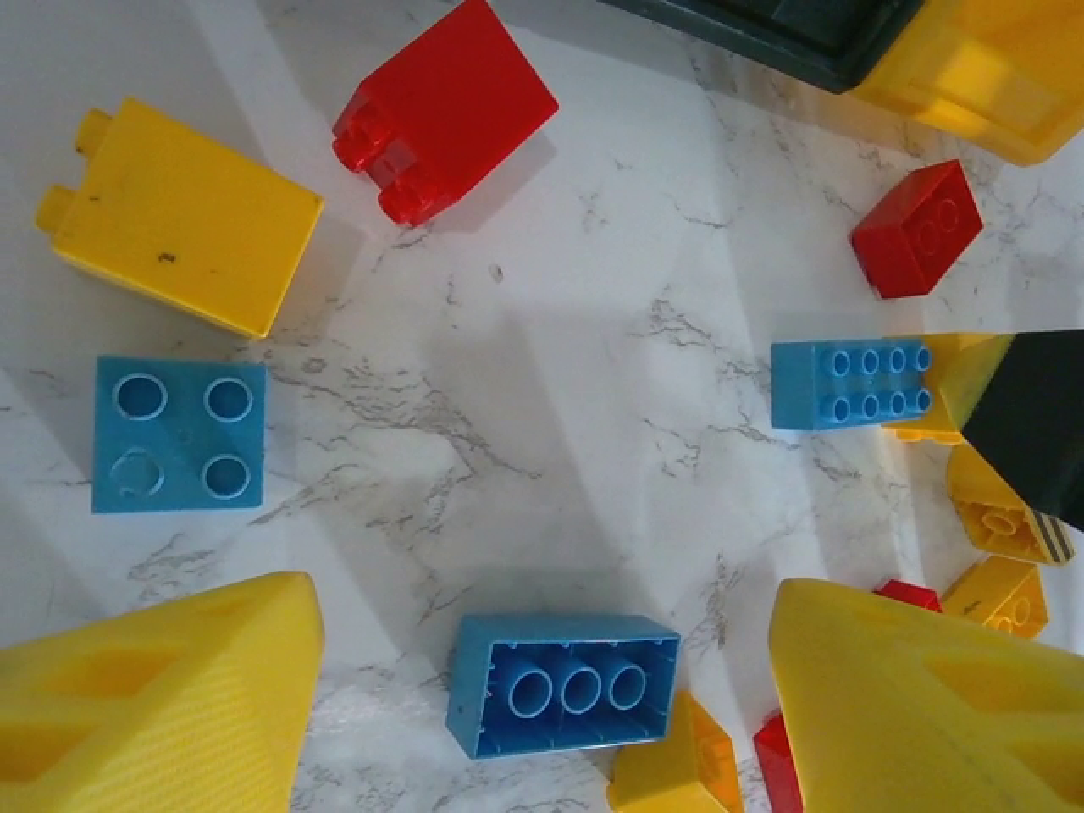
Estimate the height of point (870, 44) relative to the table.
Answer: It's 4.0cm up.
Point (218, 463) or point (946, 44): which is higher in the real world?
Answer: Point (946, 44) is higher.
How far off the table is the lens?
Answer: It's 17.4cm up.
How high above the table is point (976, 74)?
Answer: Its height is 4.1cm.
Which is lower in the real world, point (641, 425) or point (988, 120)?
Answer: It's point (641, 425).
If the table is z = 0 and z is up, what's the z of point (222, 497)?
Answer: It's 2.4cm up.
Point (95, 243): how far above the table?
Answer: Its height is 3.1cm.
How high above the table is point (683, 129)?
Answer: Its height is 0.0cm.
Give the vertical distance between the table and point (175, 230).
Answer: It's 3.1cm up.
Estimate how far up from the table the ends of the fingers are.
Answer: I'd estimate 9.2cm.
